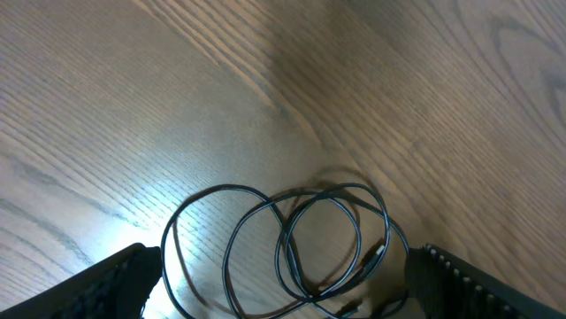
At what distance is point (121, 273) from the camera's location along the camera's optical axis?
8.3 cm

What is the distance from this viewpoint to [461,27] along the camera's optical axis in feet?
1.125

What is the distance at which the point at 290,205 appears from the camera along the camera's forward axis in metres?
0.325

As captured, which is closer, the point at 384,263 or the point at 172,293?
the point at 172,293

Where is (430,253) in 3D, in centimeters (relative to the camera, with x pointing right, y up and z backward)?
(4.7, -3.0, -9.2)

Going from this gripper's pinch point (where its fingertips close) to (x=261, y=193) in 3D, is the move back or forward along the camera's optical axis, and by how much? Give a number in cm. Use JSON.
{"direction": "forward", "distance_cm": 22.3}

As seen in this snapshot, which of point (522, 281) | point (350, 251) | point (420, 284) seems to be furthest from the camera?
point (522, 281)

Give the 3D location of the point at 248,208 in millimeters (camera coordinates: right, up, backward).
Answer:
(-41, -54, -318)

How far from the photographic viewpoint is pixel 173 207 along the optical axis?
0.305 meters

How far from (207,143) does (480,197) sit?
0.344m

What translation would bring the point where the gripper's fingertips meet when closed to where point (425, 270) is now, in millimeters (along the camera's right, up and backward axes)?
(48, -3, 1)

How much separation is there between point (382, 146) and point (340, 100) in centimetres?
7.4

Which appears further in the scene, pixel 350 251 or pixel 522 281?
pixel 522 281

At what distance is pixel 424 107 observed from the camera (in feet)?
1.124

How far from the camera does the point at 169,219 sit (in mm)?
305

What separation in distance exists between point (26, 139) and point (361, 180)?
0.349m

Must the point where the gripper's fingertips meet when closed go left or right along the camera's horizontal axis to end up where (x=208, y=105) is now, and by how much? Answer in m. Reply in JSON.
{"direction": "left", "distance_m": 0.080}

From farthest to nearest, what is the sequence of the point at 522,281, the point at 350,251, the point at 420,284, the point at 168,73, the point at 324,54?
1. the point at 522,281
2. the point at 350,251
3. the point at 324,54
4. the point at 168,73
5. the point at 420,284

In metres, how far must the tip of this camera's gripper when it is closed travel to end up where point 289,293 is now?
0.265

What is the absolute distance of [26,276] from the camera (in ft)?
0.942

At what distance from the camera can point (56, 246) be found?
28.9cm

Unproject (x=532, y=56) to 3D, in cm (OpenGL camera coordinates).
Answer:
(31.5, 13.2, -36.1)

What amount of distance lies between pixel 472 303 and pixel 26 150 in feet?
1.208

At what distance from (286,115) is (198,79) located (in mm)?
100

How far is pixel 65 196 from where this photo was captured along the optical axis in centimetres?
28.7

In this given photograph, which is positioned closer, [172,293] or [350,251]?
[172,293]

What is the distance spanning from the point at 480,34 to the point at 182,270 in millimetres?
447
